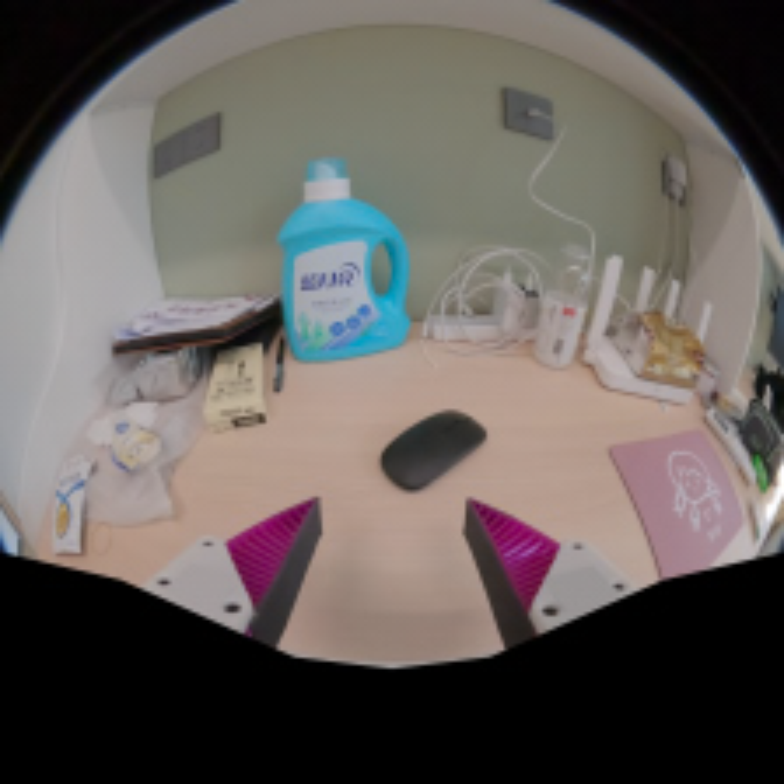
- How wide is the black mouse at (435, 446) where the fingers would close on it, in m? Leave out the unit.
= 0.053
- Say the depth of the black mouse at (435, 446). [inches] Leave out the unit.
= 10.7
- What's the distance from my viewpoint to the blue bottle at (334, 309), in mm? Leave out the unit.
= 384
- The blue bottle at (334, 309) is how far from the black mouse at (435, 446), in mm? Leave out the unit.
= 223
